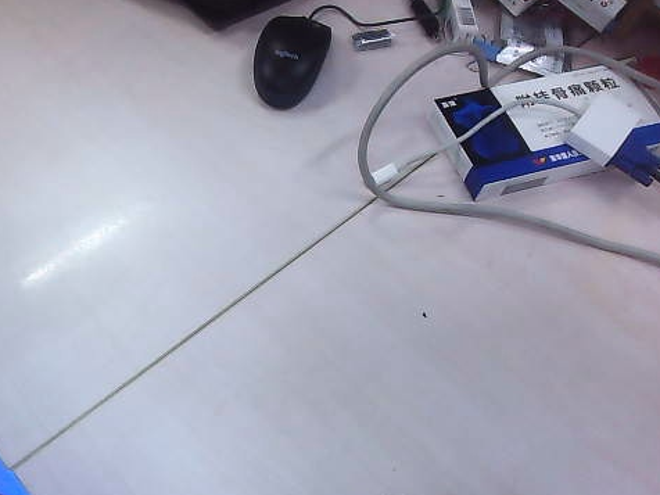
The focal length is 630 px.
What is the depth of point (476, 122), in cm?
53.1
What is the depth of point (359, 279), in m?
0.48
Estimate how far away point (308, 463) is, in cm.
41.5
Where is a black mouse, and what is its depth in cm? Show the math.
Position in the image: (293, 43)
Edges: (256, 48), (318, 73)
Apparent size = sqrt((318 - 256)^2 + (73 - 48)^2) = 67 px
Physical size: about 5.8 cm
Distance from the camera = focal length * physical size / apparent size = 630 * 5.8 / 67 = 54.5 cm
